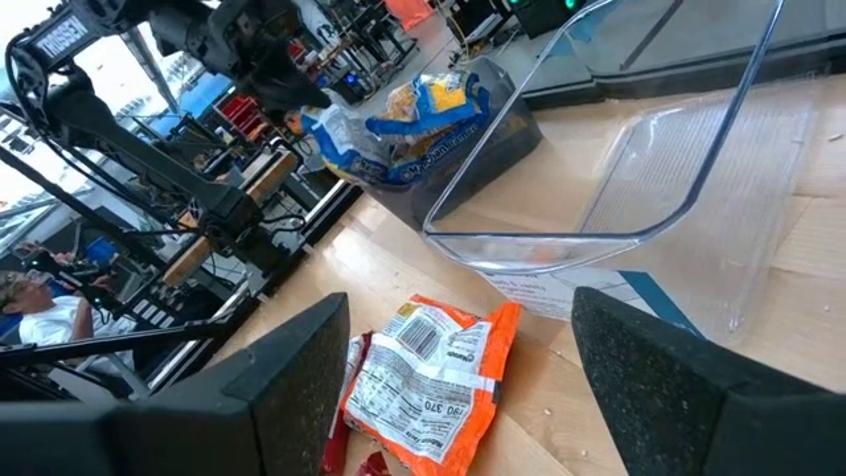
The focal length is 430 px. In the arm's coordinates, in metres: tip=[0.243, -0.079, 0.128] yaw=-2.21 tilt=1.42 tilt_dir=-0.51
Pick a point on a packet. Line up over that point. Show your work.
Packet: pixel (421, 397)
Where the gripper would land: below the picture
Error right in the picture ≈ -0.115 m
Error up in the picture ≈ 0.100 m
Picture right, in the arm's axes = (cos(yaw), sin(yaw)) = (cos(-2.21), sin(-2.21)) = (-0.597, -0.803)
Picture up, in the arm's axes = (-sin(yaw), cos(yaw)) = (0.803, -0.597)
Move = error right × picture right + error up × picture up = -0.115 × (-0.597, -0.803) + 0.100 × (0.803, -0.597) = (0.149, 0.033) m
Goal = tip + move = (0.243, -0.079) + (0.149, 0.033) = (0.392, -0.046) m
Length of the move = √(0.149² + 0.033²) = 0.153 m
Lined up before the move (within 0.02 m)? 0.153 ≥ 0.02, so no
